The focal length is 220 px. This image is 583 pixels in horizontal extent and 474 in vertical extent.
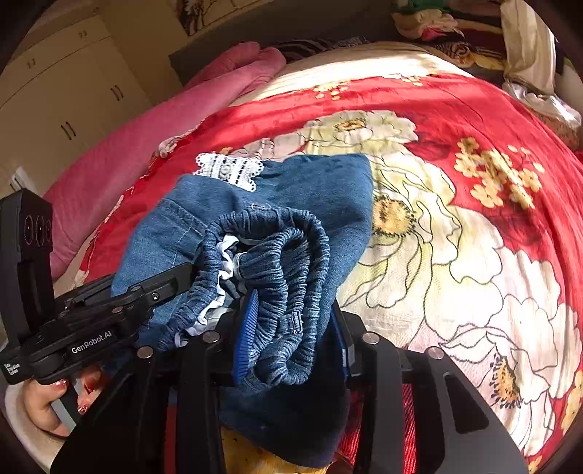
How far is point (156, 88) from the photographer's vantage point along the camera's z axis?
1895mm

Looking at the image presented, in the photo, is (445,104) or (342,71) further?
(342,71)

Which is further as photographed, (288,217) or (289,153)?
(289,153)

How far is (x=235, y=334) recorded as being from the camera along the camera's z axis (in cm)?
7.9

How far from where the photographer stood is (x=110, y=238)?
33.3cm

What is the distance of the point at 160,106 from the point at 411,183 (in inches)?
30.46

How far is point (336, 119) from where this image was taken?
0.885 ft

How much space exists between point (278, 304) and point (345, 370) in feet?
0.144

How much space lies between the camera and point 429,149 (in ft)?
0.593

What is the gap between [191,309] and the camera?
0.097 meters

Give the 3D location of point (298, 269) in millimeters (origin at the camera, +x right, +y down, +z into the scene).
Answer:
(4, 14, 104)

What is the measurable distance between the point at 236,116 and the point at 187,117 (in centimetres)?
27.4

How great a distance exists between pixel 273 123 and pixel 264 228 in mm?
309

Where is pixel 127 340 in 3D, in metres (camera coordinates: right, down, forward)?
(-0.086, 0.053, 0.086)

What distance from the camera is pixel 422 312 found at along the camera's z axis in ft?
0.337

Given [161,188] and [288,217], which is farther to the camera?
[161,188]

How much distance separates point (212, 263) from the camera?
0.339ft
